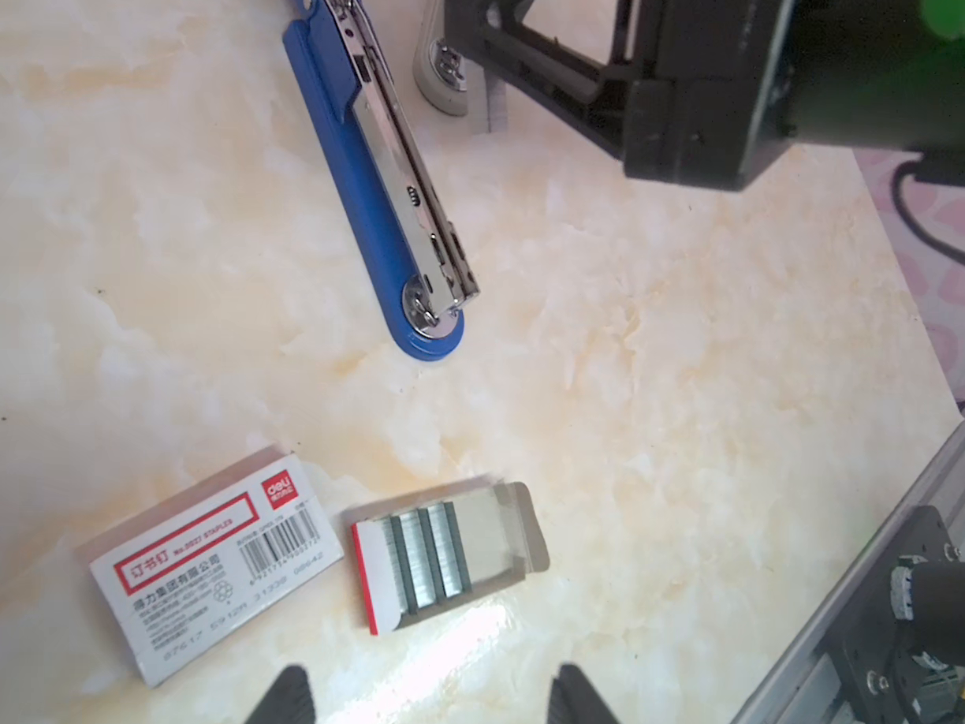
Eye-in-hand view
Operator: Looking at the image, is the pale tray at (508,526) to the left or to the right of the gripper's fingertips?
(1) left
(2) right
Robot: 2
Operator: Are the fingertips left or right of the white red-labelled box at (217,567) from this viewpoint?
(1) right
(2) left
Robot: 1
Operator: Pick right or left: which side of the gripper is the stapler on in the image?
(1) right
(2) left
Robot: 2
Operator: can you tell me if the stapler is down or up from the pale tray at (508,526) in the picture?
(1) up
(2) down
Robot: 1
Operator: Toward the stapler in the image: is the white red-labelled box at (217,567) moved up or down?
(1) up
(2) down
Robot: 1
